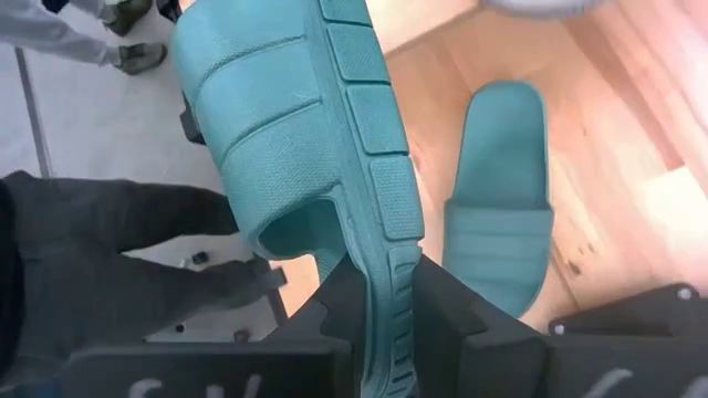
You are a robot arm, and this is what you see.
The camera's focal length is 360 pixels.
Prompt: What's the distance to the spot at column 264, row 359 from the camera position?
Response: 3.5 centimetres

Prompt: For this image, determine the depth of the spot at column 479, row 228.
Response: 33.8 centimetres

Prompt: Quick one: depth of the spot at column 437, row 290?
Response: 7.9 centimetres

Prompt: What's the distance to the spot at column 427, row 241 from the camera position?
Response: 42.1 centimetres

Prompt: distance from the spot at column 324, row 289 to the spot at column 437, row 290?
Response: 2.5 centimetres

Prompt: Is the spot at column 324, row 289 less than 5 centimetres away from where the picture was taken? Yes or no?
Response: no

